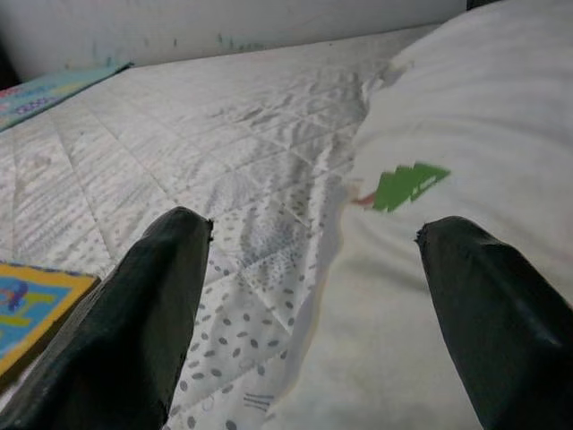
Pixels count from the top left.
Q1. I need to know which is nearer the camera, the surface at (40, 227) or the surface at (224, 88).
A1. surface at (40, 227)

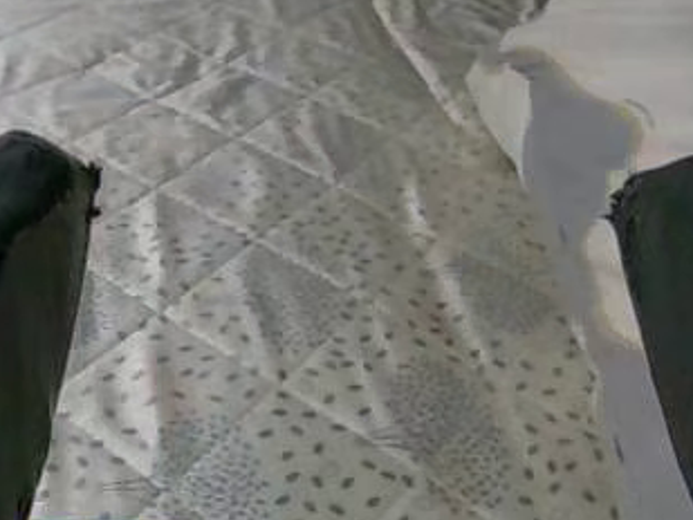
Q2. I need to know which is nearer the camera, the surface at (321, 229) or the surface at (128, 411).
A2. surface at (128, 411)

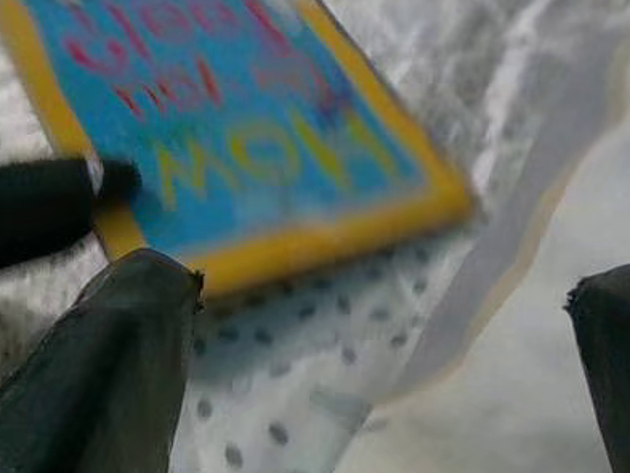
Q3. I need to know which is nearer the camera, the surface at (449, 2) or the surface at (489, 84).
A3. surface at (489, 84)

